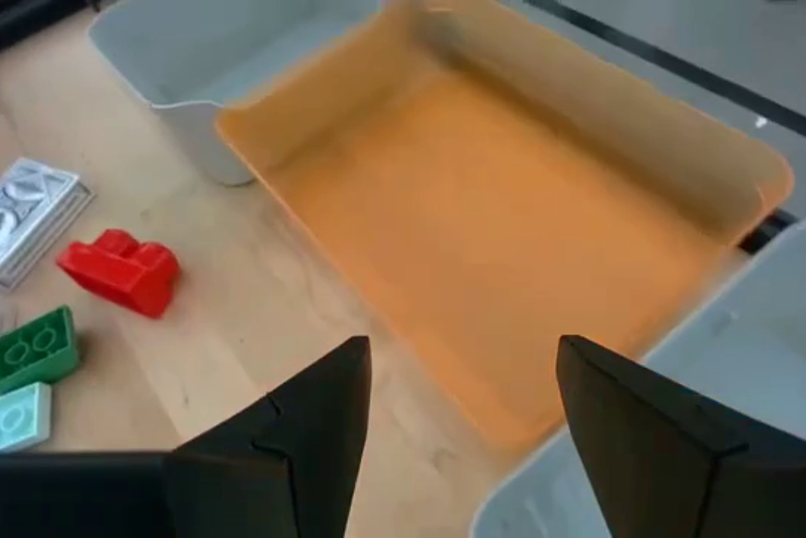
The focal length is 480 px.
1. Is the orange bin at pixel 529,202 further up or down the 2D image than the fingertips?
Up
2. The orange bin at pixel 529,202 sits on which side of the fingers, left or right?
Right
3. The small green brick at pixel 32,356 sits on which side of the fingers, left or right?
Left
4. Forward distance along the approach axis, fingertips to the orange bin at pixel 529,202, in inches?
7.8 in
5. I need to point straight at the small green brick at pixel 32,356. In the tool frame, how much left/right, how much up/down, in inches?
Left: 9.2 in, down: 3.4 in
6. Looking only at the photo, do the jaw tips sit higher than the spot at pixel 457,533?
Yes
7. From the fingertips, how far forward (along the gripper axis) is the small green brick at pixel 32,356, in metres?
0.143 m
